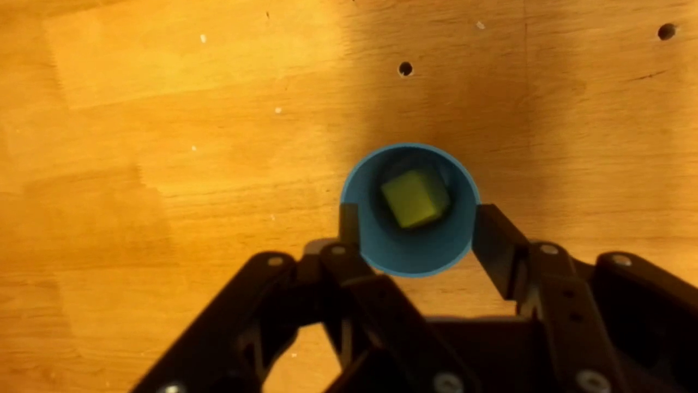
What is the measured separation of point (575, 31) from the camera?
0.253m

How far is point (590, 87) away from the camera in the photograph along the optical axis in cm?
25.7

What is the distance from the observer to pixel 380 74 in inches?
11.34

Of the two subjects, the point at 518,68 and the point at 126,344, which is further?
the point at 126,344

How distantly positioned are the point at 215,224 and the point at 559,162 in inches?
10.85

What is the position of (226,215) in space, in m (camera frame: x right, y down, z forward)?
(-0.108, 0.015, 0.345)

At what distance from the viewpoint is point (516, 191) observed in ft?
0.921

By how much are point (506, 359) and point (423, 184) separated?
199 millimetres

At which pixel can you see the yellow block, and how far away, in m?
(411, 201), 0.280 m

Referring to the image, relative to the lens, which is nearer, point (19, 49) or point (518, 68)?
point (518, 68)

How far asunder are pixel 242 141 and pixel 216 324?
0.255 meters

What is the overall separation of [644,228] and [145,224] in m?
0.398

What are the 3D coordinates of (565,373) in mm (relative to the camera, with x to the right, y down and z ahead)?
(37, 31, 70)

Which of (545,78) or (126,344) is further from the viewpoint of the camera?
(126,344)

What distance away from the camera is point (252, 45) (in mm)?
308

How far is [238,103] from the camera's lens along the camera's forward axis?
12.64 inches

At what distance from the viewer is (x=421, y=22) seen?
0.900ft

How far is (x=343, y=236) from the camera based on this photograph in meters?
0.135
